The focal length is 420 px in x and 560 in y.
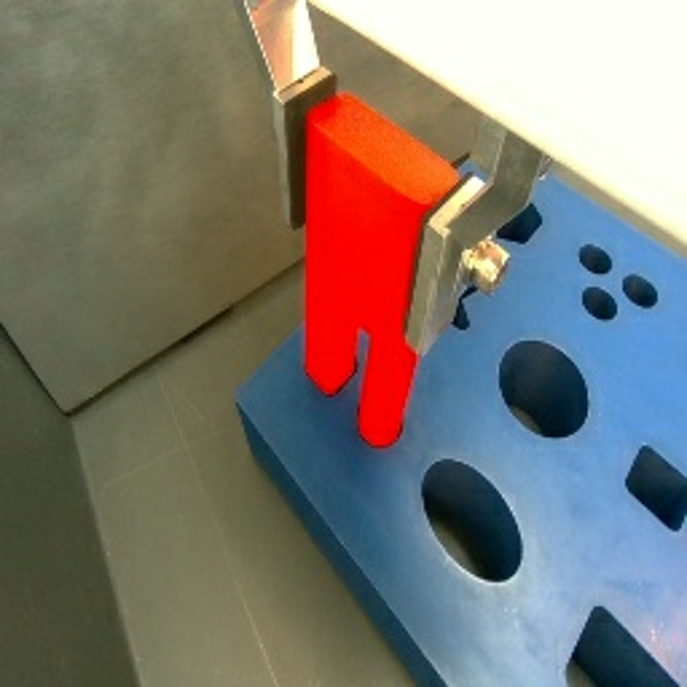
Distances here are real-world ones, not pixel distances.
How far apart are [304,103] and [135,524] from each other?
0.627 ft

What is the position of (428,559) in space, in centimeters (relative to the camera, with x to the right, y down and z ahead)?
(3.8, 6.5, 17.0)

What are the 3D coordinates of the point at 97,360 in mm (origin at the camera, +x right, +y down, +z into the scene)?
(-147, 7, 259)

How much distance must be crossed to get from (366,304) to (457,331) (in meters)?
0.091

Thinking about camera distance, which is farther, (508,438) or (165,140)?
(165,140)

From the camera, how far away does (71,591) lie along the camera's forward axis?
0.616ft

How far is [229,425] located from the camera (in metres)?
0.257

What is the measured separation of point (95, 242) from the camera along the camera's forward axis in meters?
0.254

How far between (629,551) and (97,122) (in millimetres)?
319

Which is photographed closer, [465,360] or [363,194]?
[363,194]

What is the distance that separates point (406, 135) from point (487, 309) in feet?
0.398

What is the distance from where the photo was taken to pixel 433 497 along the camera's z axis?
21.6cm

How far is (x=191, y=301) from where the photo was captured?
0.918 ft

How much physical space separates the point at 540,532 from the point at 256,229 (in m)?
0.221

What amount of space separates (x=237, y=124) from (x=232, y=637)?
23.4cm

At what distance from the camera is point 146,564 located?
0.721 feet

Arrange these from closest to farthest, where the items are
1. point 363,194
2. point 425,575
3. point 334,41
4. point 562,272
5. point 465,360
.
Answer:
point 363,194 → point 425,575 → point 465,360 → point 562,272 → point 334,41

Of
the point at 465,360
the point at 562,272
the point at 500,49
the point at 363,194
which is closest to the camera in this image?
the point at 500,49

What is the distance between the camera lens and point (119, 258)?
0.853 feet

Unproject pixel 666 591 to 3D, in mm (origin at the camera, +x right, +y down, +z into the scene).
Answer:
(130, 72, 163)

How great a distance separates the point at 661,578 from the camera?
0.165 m

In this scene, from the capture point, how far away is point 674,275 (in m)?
0.238

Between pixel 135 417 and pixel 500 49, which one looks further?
pixel 135 417
